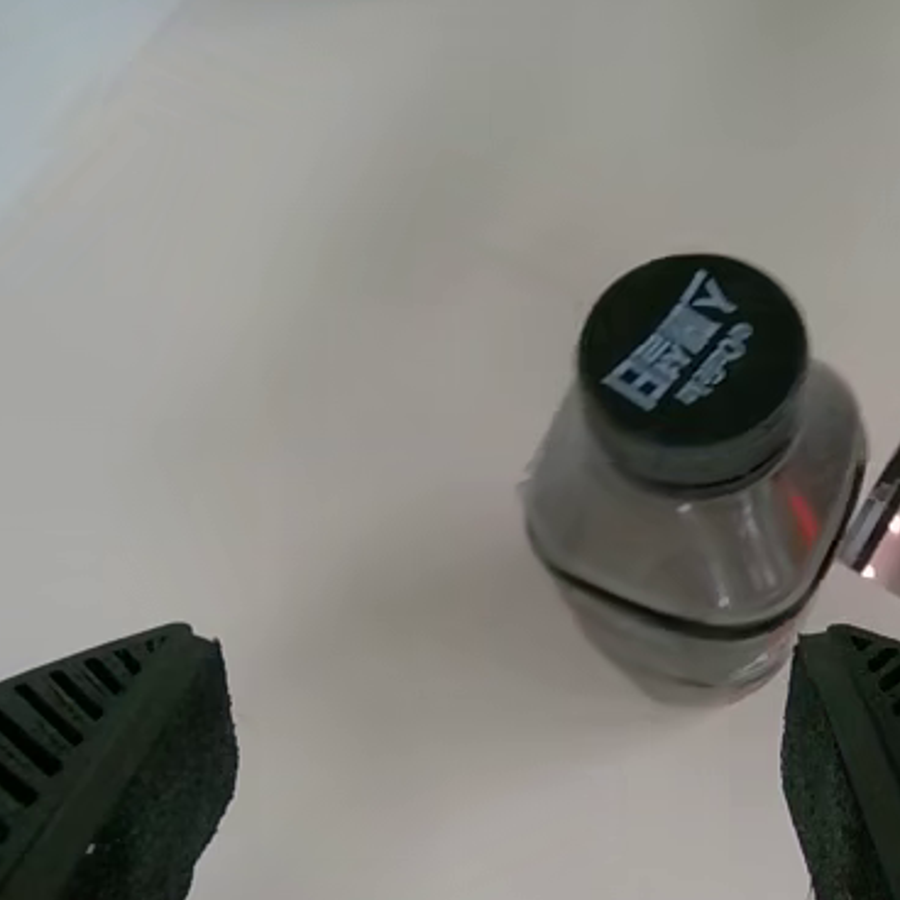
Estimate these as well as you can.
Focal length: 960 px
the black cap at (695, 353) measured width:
3.6cm.
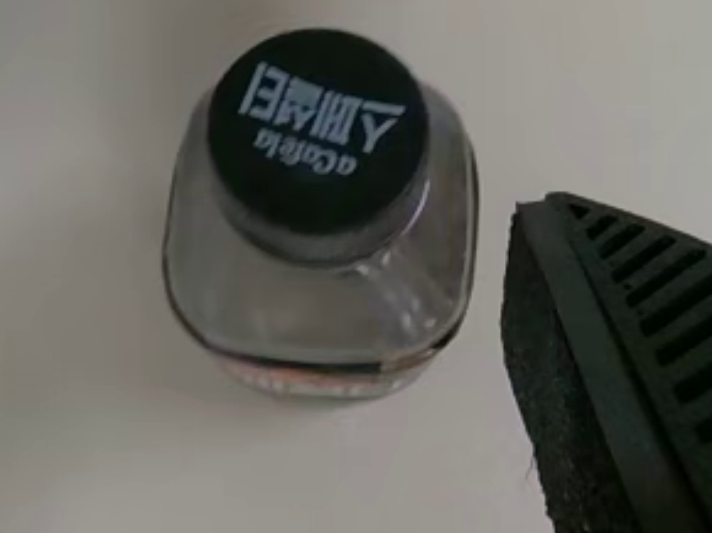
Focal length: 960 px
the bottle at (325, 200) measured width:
6.2cm.
